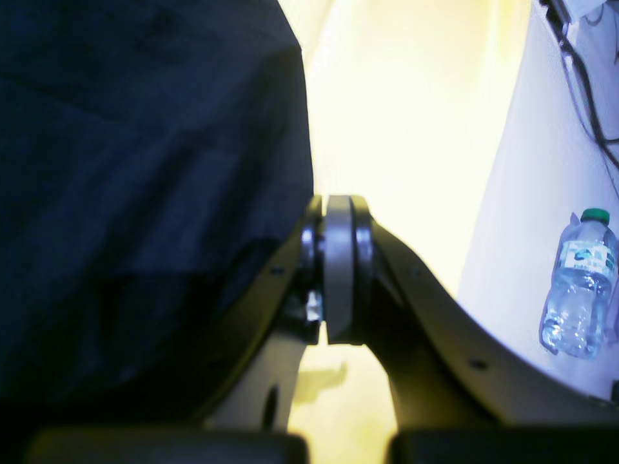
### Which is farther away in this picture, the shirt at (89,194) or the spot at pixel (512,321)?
spot at pixel (512,321)

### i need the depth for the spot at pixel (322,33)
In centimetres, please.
23.7

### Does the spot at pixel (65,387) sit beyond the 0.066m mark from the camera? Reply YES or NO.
YES

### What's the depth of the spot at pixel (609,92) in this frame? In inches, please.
23.2

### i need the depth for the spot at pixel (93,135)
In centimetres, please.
16.6

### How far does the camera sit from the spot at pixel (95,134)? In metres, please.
0.167

